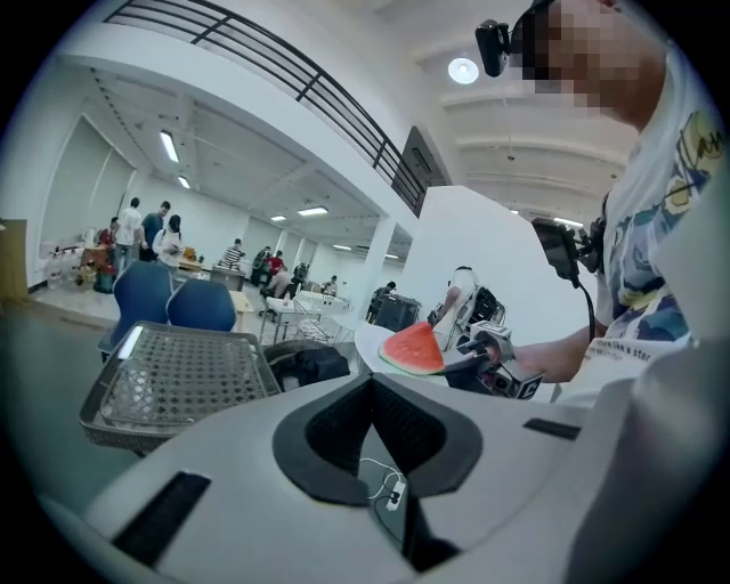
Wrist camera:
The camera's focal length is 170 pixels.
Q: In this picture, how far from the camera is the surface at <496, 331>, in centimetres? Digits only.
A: 26.2
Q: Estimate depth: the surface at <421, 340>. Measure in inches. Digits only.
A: 8.5
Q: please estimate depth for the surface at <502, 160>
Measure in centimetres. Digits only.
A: 360.7
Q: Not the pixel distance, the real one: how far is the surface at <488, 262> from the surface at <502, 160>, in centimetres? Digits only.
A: 389.6
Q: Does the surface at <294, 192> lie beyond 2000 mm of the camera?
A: yes
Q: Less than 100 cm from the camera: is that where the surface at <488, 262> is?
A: no
